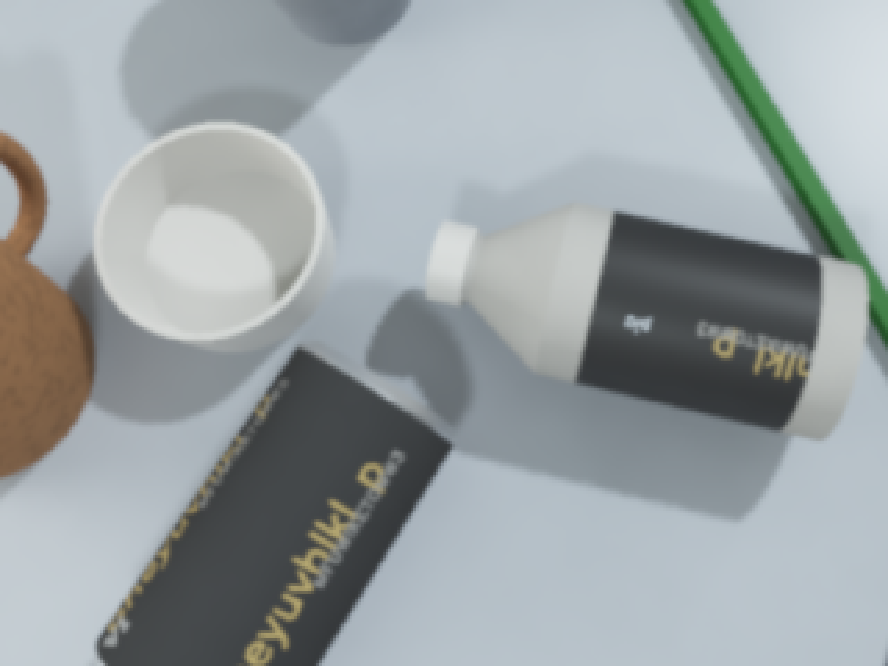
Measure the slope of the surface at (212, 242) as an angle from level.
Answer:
Approximately 0°.
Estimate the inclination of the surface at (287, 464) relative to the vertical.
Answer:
Approximately 81°.
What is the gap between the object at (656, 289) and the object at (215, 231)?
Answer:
Approximately 42 millimeters.
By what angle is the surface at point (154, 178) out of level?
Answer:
Approximately 85°.
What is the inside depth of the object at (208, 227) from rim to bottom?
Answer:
Approximately 35 millimeters.
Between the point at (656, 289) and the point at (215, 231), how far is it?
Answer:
Approximately 186 millimeters.
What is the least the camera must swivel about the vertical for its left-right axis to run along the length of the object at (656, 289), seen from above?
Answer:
Approximately 15°.
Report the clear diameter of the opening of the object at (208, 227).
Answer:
Approximately 80 millimeters.
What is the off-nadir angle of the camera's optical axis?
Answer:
Approximately 13°.
